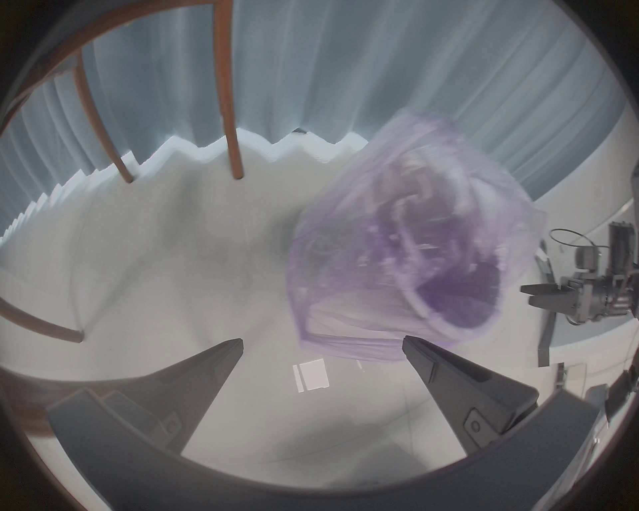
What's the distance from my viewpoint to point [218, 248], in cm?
32.4
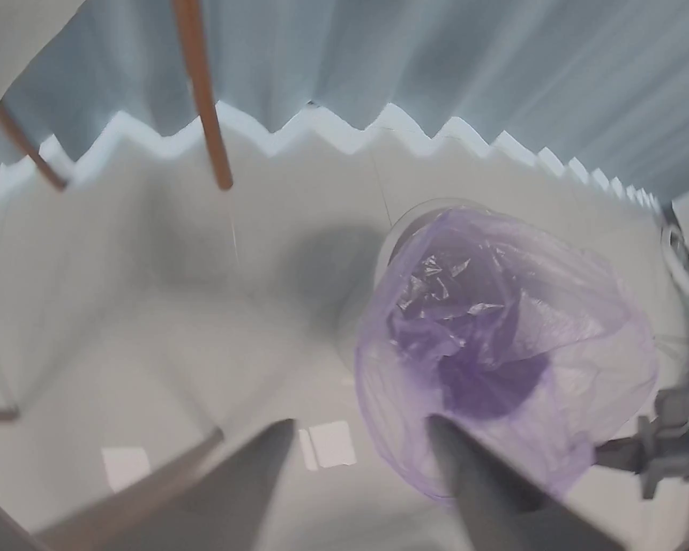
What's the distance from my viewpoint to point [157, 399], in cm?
34.5
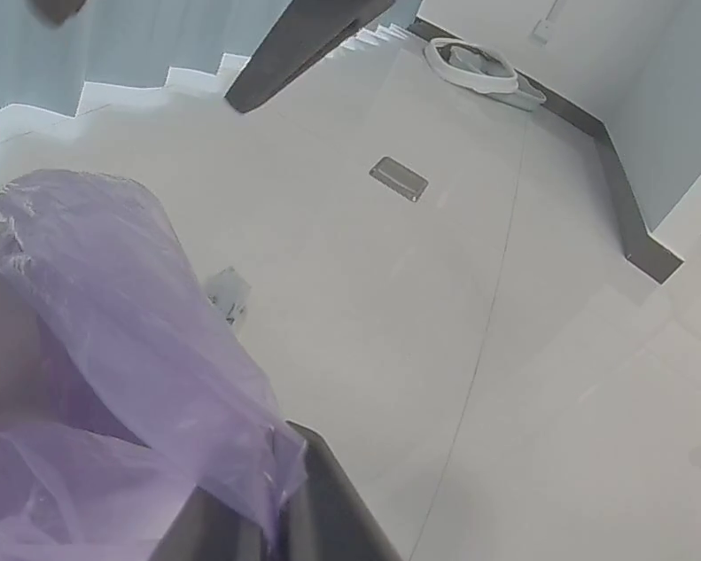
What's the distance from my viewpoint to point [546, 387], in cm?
72.3
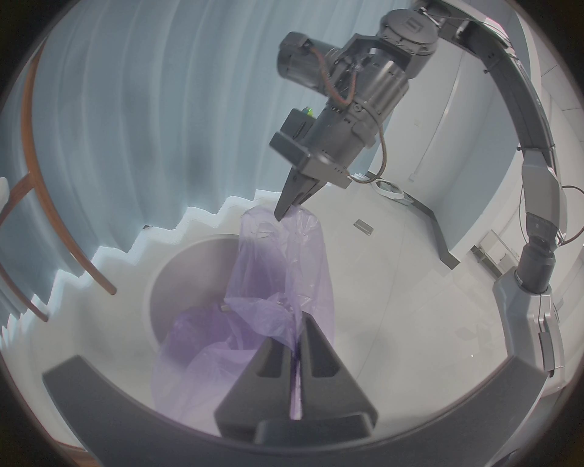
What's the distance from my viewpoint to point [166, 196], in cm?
41.9
